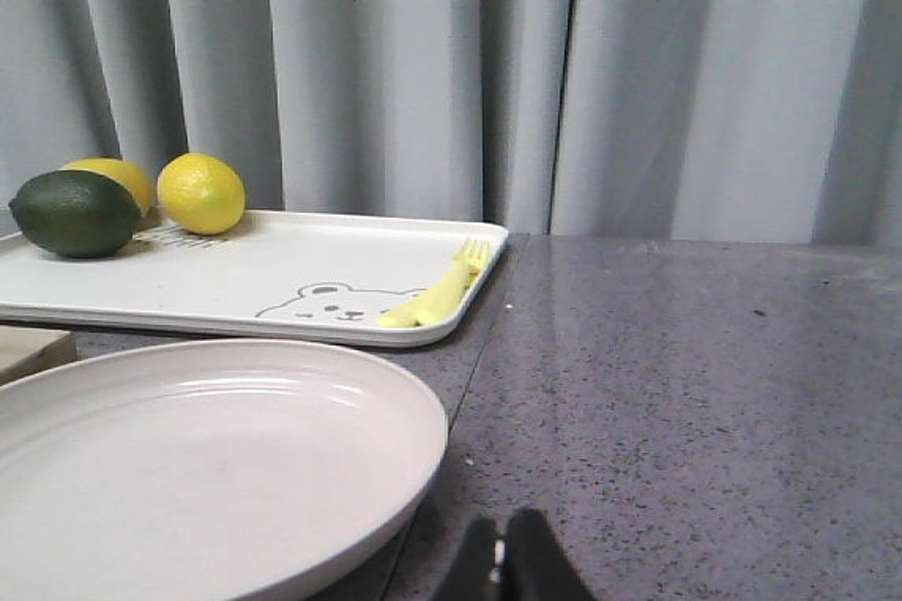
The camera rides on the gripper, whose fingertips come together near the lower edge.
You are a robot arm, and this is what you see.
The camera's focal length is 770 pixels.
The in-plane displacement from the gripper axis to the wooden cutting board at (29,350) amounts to 241 mm to the left and 63 mm down.
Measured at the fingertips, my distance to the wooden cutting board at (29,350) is 368 mm.
